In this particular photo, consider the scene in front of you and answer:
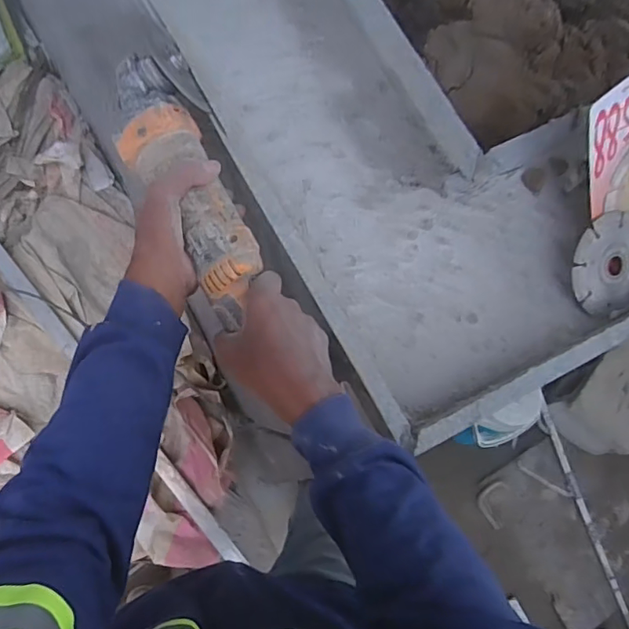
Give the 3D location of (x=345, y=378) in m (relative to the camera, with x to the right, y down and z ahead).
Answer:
(0.026, 0.064, 0.503)

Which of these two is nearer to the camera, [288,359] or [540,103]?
[288,359]

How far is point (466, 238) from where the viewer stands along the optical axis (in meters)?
0.56

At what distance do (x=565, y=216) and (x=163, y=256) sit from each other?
0.41 m

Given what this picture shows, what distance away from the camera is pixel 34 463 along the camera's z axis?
33.5 centimetres

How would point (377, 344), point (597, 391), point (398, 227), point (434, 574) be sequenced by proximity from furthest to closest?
point (597, 391)
point (398, 227)
point (377, 344)
point (434, 574)

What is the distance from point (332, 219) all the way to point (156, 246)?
18.7 centimetres

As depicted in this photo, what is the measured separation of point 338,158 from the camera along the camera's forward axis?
1.858 feet

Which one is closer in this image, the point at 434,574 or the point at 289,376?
the point at 434,574

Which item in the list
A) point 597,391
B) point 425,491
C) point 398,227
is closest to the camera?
point 425,491

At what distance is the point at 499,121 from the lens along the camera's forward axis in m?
0.61

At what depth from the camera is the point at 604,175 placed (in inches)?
20.67

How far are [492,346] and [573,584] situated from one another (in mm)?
1160

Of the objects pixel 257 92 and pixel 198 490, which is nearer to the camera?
pixel 257 92

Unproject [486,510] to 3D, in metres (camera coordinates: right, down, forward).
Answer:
(0.431, 0.512, 1.357)

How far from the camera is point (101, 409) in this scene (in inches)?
14.33

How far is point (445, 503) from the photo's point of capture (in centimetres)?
136.0

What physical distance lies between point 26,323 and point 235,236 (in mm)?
902

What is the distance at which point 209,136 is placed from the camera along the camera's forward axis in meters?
0.51

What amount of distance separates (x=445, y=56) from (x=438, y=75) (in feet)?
0.06

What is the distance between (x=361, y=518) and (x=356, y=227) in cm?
29.3

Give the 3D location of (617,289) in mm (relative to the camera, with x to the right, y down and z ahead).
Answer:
(287, -18, 562)

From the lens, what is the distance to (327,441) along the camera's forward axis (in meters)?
0.39
